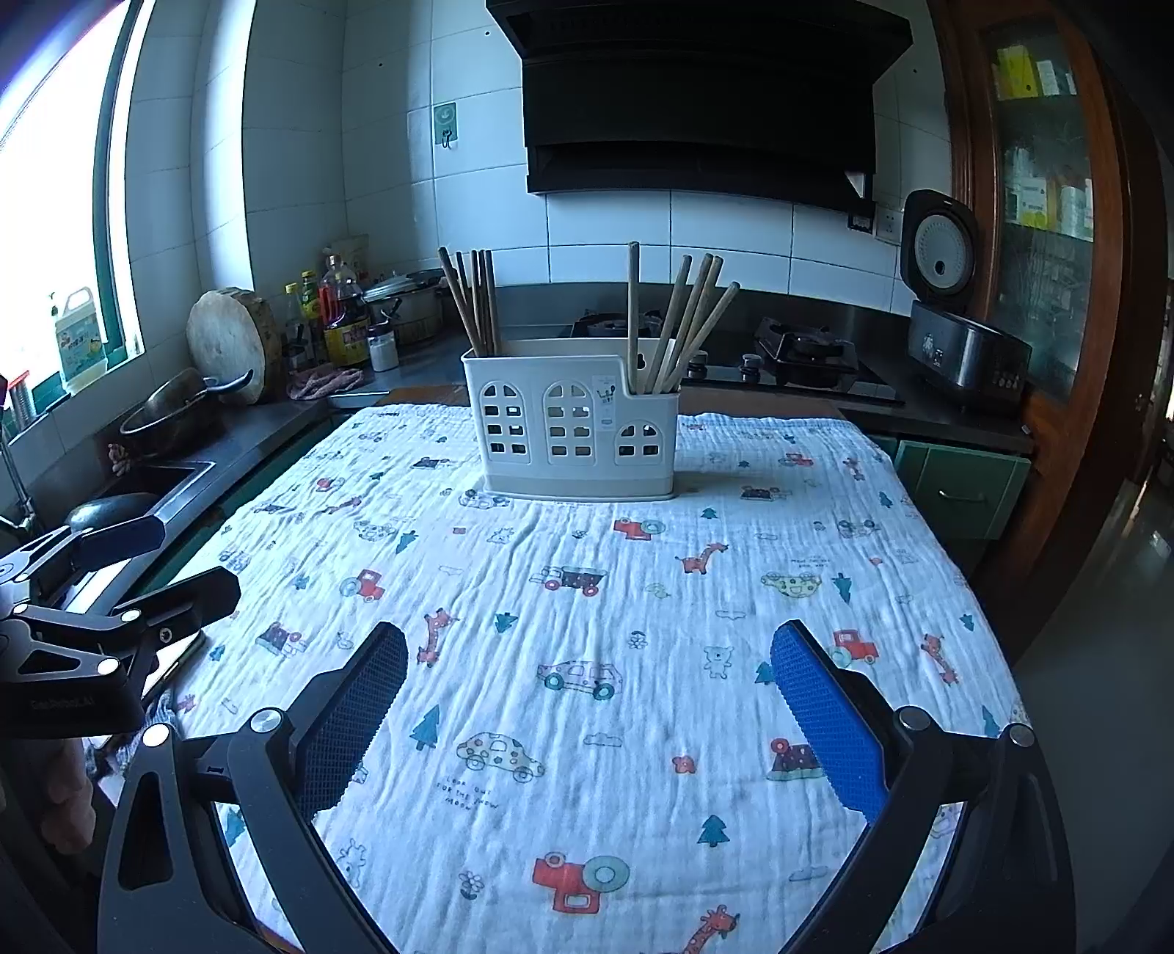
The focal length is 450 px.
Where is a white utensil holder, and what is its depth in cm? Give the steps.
Pixel: (564, 428)
Edges: (475, 422), (675, 418)
Size in the image = sqrt((675 - 475)**2 + (422 - 418)**2) = 200 px
Actual size ~ 18.4 cm
Depth = focal length * actual size / size in the image = 450 * 18.4 / 200 = 41.4 cm
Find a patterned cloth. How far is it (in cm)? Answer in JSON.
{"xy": [593, 756], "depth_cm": 22.0}
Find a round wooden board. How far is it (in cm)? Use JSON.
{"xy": [234, 336], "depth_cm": 71.8}
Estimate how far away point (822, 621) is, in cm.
28.8
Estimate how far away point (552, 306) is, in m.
1.152
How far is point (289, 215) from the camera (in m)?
0.839
